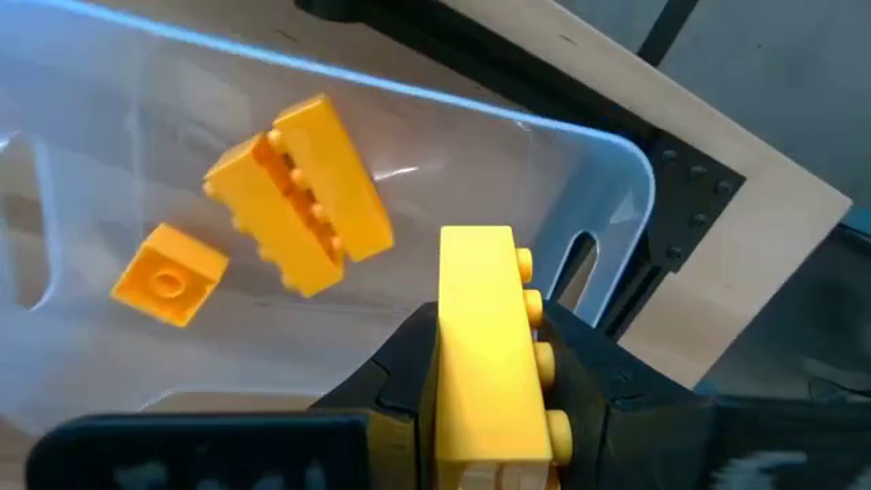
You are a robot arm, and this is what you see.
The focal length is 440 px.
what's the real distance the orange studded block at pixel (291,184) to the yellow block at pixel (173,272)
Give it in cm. 7
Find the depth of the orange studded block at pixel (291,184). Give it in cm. 18
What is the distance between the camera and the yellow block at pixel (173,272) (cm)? 19
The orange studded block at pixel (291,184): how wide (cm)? 5
